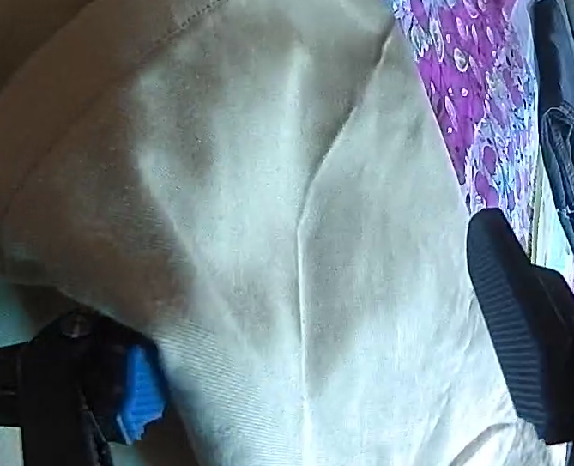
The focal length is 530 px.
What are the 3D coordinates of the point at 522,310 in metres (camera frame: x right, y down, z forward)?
(0.039, 0.015, 0.084)

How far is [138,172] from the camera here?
97 millimetres

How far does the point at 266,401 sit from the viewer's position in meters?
0.12

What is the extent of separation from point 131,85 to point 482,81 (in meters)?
0.32

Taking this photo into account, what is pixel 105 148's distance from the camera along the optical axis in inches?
3.66

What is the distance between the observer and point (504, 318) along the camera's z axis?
9.3 centimetres

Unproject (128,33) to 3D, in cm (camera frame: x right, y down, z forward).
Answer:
(-3.5, -4.1, 10.4)

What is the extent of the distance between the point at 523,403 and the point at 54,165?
9.0cm

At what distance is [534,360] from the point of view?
7.8cm

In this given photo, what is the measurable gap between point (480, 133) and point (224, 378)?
0.29 meters

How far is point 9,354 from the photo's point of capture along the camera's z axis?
8.0 cm

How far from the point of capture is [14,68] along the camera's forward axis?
9.7cm

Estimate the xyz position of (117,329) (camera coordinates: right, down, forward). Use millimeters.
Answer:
(-30, 18, 92)

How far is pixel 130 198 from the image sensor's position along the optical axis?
0.10 m

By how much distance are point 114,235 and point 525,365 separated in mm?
74

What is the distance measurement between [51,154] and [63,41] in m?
0.03

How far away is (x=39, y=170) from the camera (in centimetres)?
8.6
